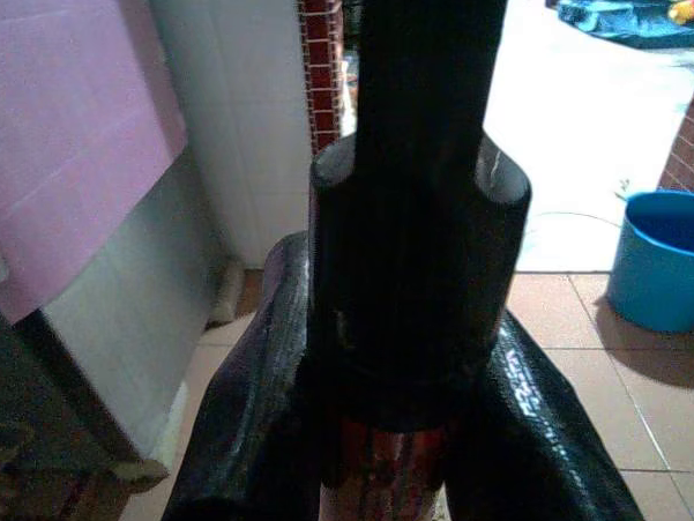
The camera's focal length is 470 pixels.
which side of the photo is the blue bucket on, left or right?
the right side
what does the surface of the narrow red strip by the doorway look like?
it's covered in small red tiles or bricks with pale lines between them.
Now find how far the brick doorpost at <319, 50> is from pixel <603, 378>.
It's about 0.906 m.
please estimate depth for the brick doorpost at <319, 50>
That's 0.979 m.
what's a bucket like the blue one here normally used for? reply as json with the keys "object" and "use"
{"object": "blue bucket", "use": "holding or carrying water"}
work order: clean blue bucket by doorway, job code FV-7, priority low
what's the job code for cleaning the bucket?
FV-7
